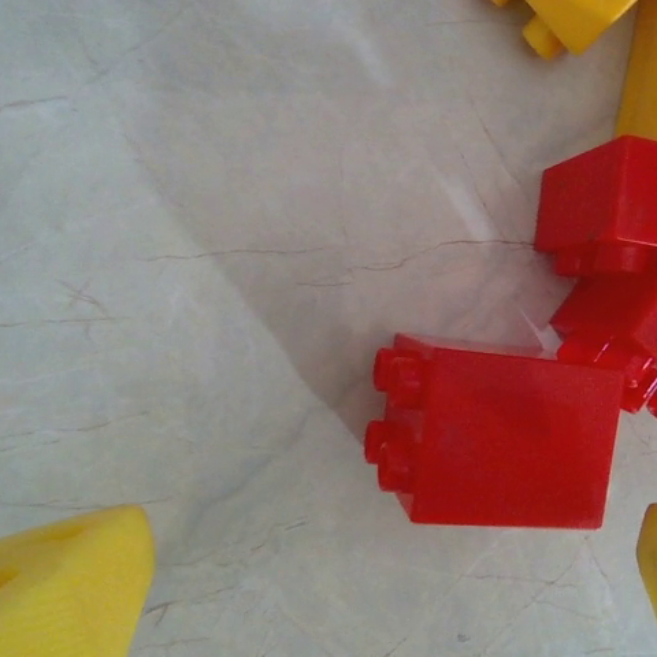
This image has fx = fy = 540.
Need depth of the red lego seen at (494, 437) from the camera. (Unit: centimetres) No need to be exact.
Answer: 10 centimetres
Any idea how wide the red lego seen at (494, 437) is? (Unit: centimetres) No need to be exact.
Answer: 3 centimetres
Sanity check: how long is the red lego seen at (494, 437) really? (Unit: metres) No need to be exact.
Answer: 0.05 metres
